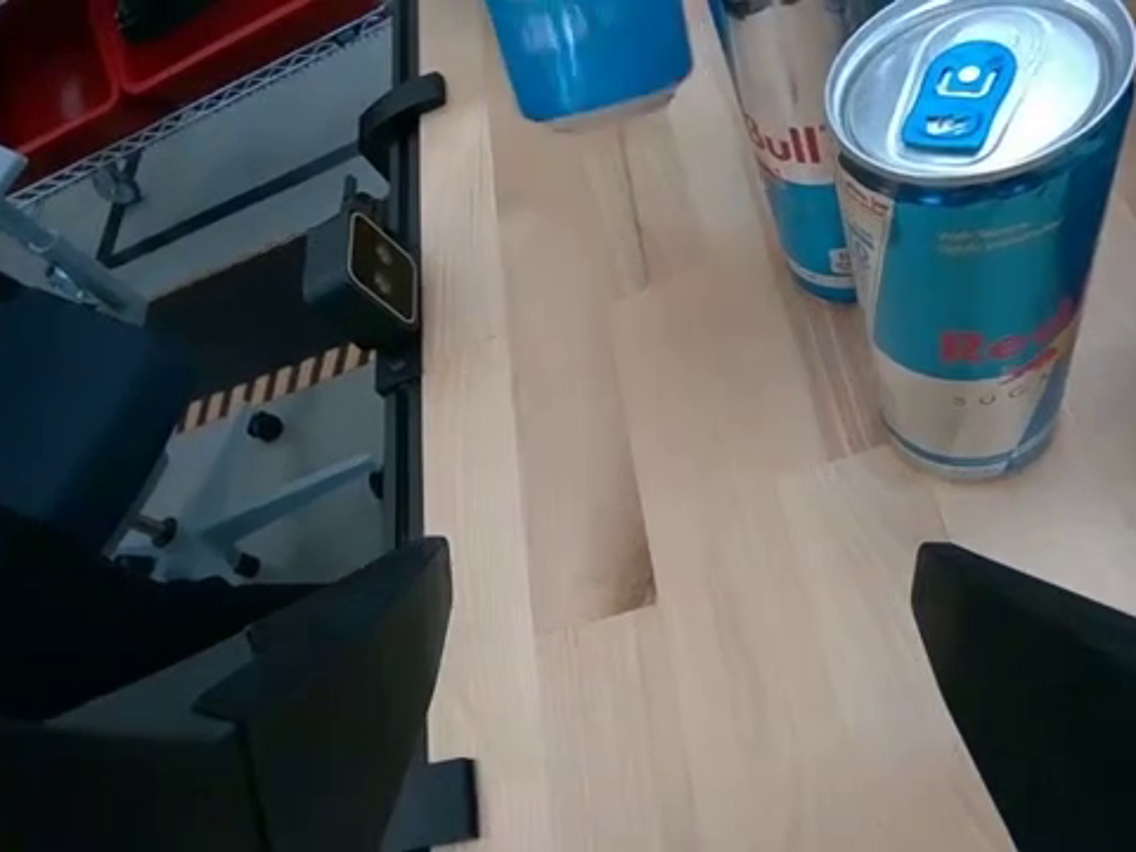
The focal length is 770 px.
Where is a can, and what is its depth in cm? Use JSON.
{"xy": [980, 86], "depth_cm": 13.8}
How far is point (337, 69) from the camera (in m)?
2.03
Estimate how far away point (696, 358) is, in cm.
29.4
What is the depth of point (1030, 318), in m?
0.17
